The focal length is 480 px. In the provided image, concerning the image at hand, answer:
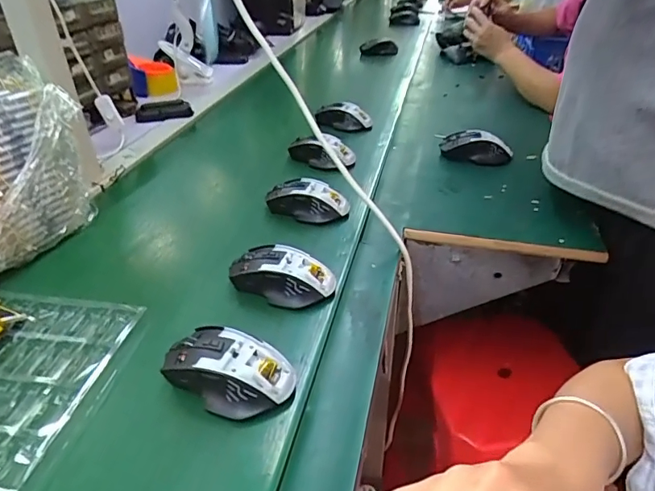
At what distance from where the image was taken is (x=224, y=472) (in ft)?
1.293

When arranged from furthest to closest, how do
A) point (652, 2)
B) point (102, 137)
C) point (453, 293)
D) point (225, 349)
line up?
point (102, 137)
point (453, 293)
point (652, 2)
point (225, 349)

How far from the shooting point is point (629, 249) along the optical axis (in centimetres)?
57.7

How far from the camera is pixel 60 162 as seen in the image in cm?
59.1

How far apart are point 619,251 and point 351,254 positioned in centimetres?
33.6

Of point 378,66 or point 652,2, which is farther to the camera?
point 378,66

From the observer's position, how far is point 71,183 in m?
0.612

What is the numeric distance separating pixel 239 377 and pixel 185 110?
741 millimetres

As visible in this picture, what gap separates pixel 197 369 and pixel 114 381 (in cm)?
9.3

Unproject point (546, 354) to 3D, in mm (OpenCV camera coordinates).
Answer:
(411, 204, 884)

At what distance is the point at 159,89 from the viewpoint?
1140 mm

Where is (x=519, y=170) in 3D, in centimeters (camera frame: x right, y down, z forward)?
(31.4, -12.3, 77.4)

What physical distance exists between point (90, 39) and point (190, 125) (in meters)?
0.226

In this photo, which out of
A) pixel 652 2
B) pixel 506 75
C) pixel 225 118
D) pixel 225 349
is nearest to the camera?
pixel 225 349

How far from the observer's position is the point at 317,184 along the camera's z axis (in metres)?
0.660

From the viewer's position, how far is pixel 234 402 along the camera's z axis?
0.393 metres

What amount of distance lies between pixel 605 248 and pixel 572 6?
2.723ft

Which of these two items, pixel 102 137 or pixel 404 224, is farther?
pixel 102 137

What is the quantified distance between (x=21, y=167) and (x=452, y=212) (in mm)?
534

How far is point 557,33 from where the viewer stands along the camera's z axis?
3.791 feet

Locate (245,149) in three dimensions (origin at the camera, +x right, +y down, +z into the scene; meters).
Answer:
(-0.175, -0.207, 1.034)

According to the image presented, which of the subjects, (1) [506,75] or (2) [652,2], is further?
(1) [506,75]

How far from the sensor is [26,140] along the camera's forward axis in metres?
0.551
